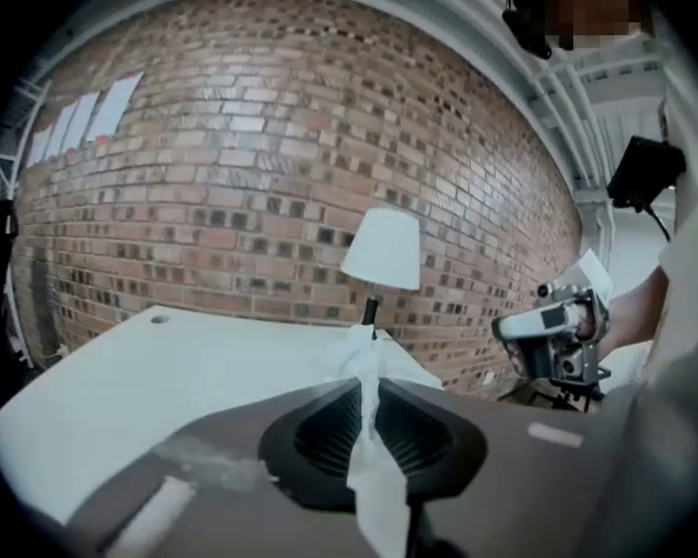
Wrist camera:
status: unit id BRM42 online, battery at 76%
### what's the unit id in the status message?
BRM42

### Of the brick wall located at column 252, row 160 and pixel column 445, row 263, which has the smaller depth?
brick wall located at column 252, row 160

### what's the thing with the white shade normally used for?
it's used to light up a room or desk.

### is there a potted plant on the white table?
no, there isn't

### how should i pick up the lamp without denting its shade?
hold it by the stem, gently

